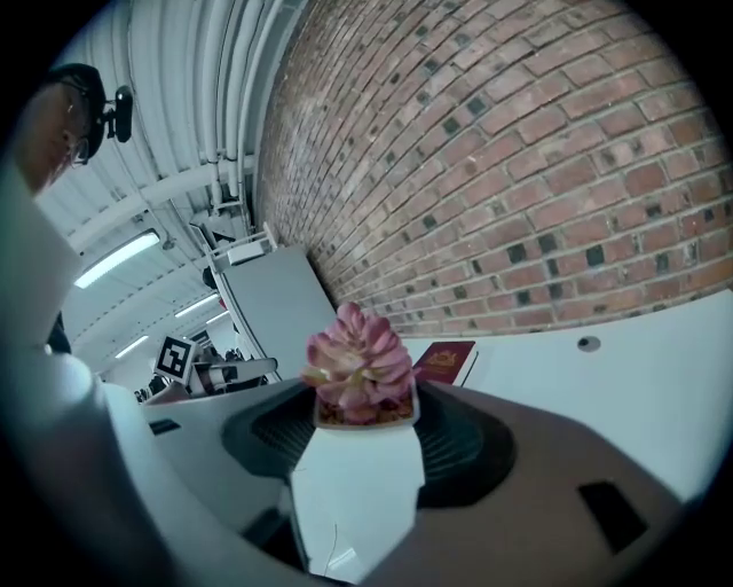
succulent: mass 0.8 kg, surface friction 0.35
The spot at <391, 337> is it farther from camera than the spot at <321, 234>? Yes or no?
No.
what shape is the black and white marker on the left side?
it's square.
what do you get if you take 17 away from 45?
45 minus 17 is 28.
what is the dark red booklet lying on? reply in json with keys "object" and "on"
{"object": "dark red booklet", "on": "white table"}
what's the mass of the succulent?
0.8 kg
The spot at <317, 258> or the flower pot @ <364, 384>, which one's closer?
The flower pot @ <364, 384>.
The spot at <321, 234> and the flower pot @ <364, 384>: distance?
About 99.1 centimeters apart.
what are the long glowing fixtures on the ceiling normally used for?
lighting up the room
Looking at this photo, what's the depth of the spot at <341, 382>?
Around 7.6 centimeters.
